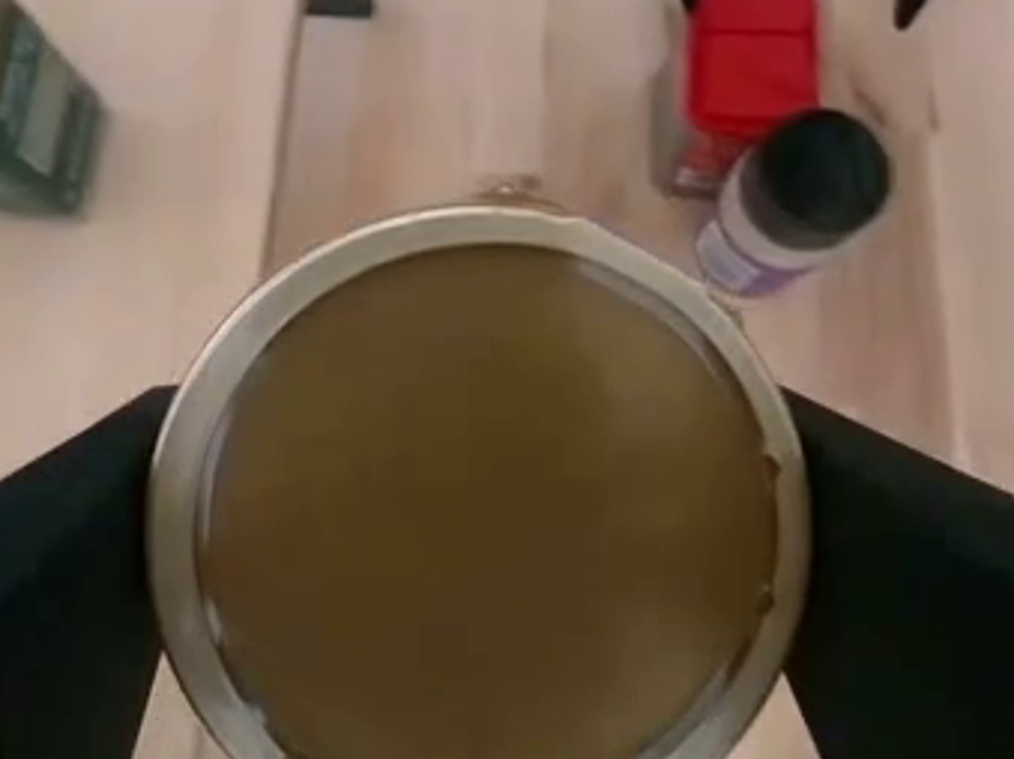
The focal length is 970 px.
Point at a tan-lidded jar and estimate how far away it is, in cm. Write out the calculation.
Pixel: (477, 497)
Endpoints: (151, 496), (809, 496)
Span in the image = 809 − 151 = 658 px
Actual span ≈ 5.7 cm
Depth = focal length × actual span / span in the image = 970 × 5.7 / 658 = 8.4 cm
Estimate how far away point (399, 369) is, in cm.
8.5
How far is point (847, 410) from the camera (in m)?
0.405
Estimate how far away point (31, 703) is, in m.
0.065
